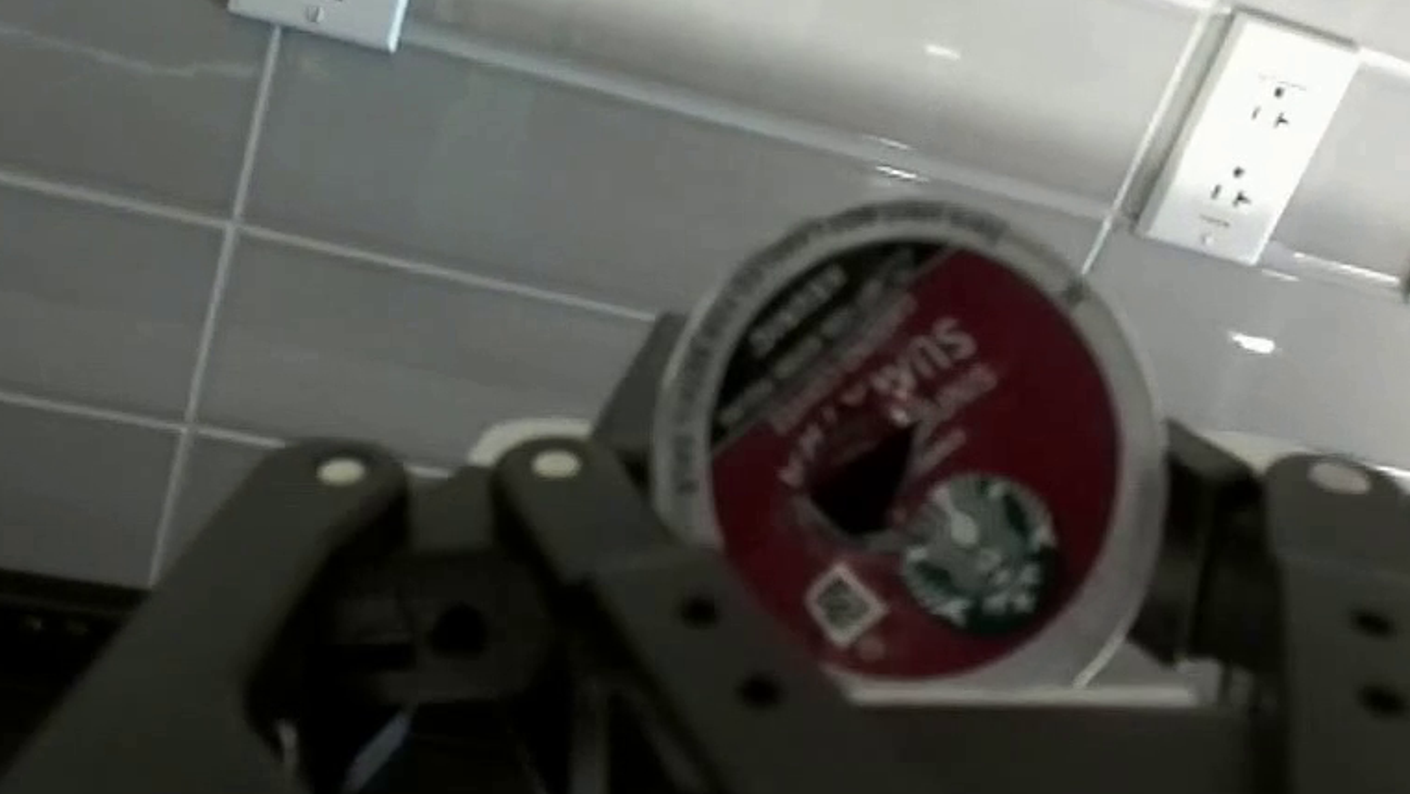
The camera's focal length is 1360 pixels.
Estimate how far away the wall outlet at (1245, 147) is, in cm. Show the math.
Physical span ≈ 11.2 cm
Endpoints: (1197, 248), (1302, 29)
Span in pixels = √((1302 − 1197)² + (248 − 29)²) = 243 px
Distance from the camera = focal length × physical span / span in pixels = 1360 × 11.2 / 243 = 62.7 cm
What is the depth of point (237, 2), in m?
0.550
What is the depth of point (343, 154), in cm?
58.4
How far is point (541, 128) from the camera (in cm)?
59.4
